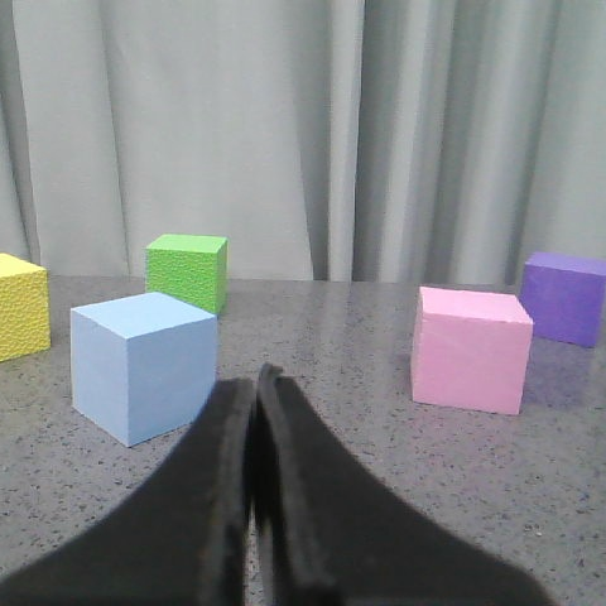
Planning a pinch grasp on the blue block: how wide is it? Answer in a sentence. The true width of the blue block is 8.2 cm.
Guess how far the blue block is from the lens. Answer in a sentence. In camera coordinates, the blue block has a depth of 31.9 cm.
